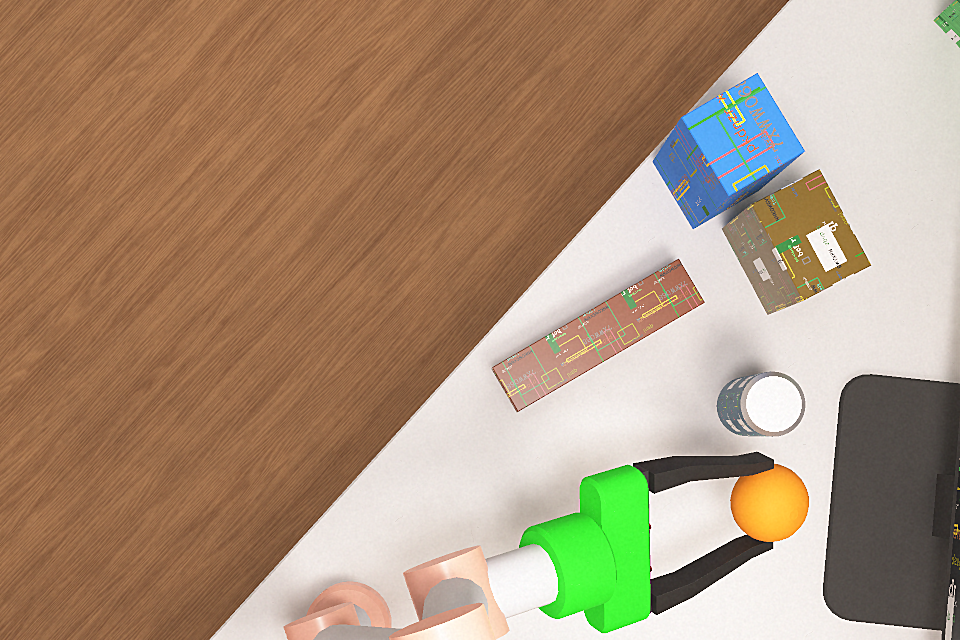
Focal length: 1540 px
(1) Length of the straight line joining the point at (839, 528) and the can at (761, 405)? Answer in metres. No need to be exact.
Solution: 0.2
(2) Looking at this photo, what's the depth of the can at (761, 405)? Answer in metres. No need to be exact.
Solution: 1.3
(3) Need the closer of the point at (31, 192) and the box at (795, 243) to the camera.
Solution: box at (795, 243)
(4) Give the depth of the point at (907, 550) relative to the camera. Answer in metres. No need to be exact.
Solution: 1.4
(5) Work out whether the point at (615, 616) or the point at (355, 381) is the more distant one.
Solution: point at (355, 381)
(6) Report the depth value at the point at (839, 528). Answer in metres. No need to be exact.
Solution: 1.4
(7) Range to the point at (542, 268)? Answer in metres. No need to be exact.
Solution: 2.1
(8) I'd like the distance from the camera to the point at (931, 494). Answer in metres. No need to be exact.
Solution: 1.4
